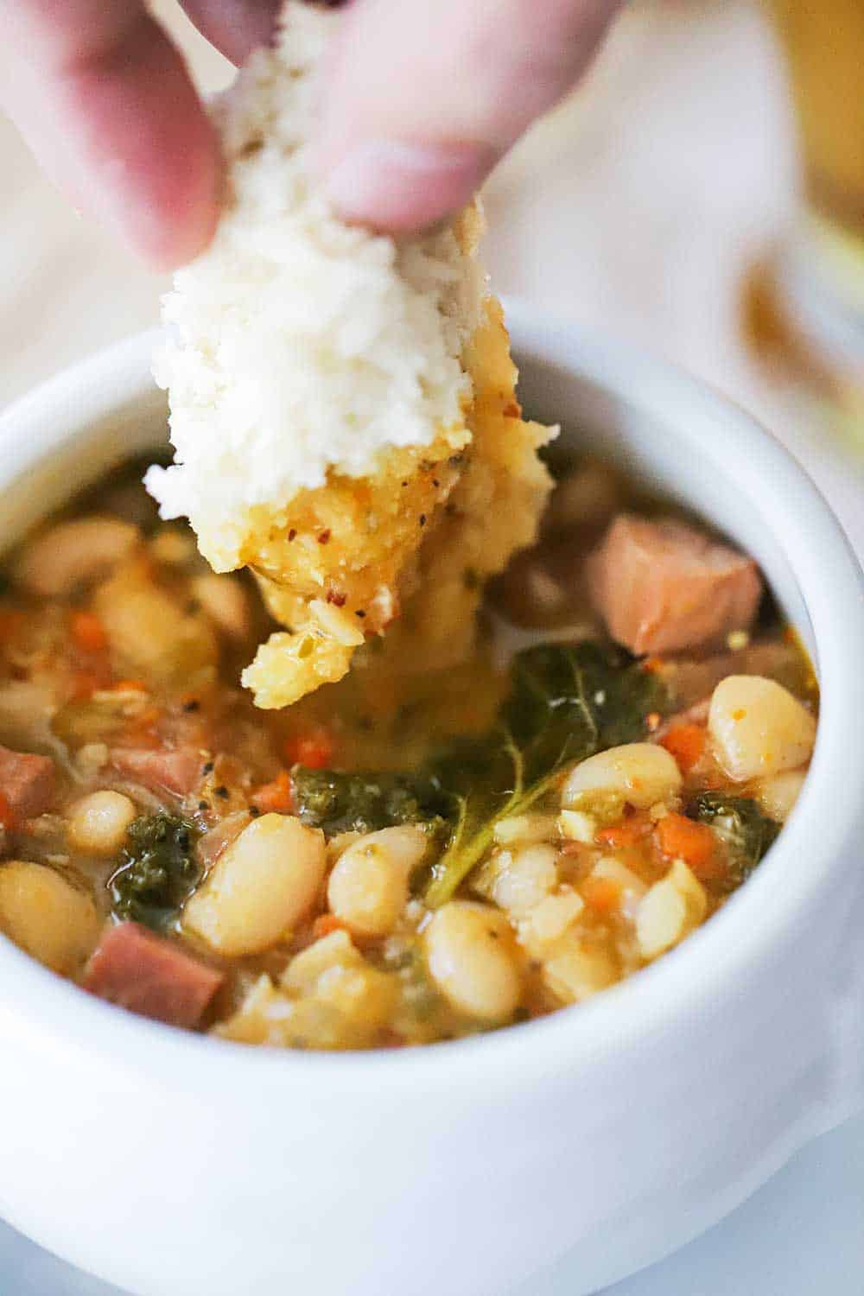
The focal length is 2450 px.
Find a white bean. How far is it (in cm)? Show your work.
Location: (259, 886)
Opposite edges: (207, 943), (313, 829)
Apparent size = sqrt((313 - 207)**2 + (943 - 829)**2) = 156 px
Real size ~ 1.6 cm
Distance = focal length * real size / apparent size = 2450 * 1.6 / 156 = 25.1 cm
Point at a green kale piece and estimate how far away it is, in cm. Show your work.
Location: (498, 759)
Opposite edges: (328, 835), (651, 674)
Apparent size = sqrt((651 - 328)**2 + (835 - 674)**2) = 361 px
Real size ~ 4.2 cm
Distance = focal length * real size / apparent size = 2450 * 4.2 / 361 = 28.5 cm
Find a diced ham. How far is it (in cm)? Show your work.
Location: (670, 585)
Opposite edges: (587, 569), (758, 603)
Apparent size = sqrt((758 - 587)**2 + (603 - 569)**2) = 174 px
Real size ~ 2.1 cm
Distance = focal length * real size / apparent size = 2450 * 2.1 / 174 = 29.6 cm
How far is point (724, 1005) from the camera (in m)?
0.239
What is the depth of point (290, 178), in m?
0.246
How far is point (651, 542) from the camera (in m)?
0.295
